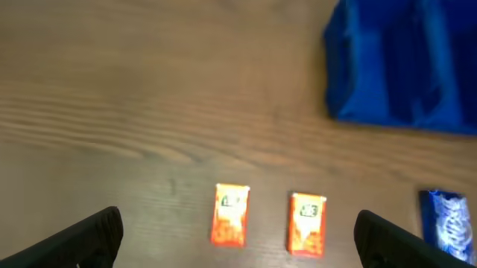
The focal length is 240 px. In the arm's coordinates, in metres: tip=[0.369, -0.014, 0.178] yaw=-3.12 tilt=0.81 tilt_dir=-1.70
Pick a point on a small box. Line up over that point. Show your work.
Small box: at (307, 226)
Where the gripper would land: (218, 219)
Error right in the image: about 0.095 m
Error up in the image: about -0.005 m
Image right, in the arm's axes = (cos(yaw), sin(yaw)) = (cos(-3.12), sin(-3.12)) = (-1.000, -0.022)
Image up, in the arm's axes = (-sin(yaw), cos(yaw)) = (0.022, -1.000)
Move = error right * image right + error up * image up = 0.095 * (-1.000, -0.022) + (-0.005) * (0.022, -1.000) = (-0.095, 0.003) m
Target = tip + move = (0.369, -0.014) + (-0.095, 0.003) = (0.274, -0.011) m
Length of the move = sqrt((-0.095)^2 + 0.003^2) = 0.095 m
Already lined up (within 0.02 m)? 0.095 >= 0.02, so no
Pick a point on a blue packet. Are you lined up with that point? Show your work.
Blue packet: at (444, 211)
Where the gripper would land: (218, 219)
Error right in the image: about 0.242 m
Error up in the image: about 0.016 m
Image right, in the arm's axes = (cos(yaw), sin(yaw)) = (cos(-3.12), sin(-3.12)) = (-1.000, -0.022)
Image up, in the arm's axes = (-sin(yaw), cos(yaw)) = (0.022, -1.000)
Move = error right * image right + error up * image up = 0.242 * (-1.000, -0.022) + 0.016 * (0.022, -1.000) = (-0.242, -0.021) m
Target = tip + move = (0.369, -0.014) + (-0.242, -0.021) = (0.127, -0.035) m
Length of the move = sqrt((-0.242)^2 + (-0.021)^2) = 0.243 m
Lined up (within 0.02 m)? 0.243 >= 0.02, so no
